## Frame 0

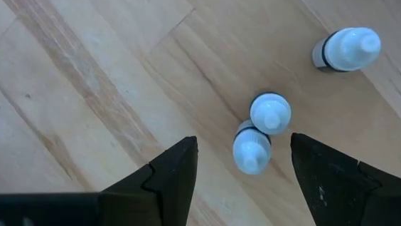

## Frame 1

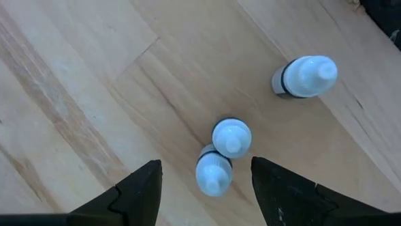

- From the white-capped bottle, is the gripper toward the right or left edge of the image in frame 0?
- Left.
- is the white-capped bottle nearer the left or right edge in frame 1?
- Right.
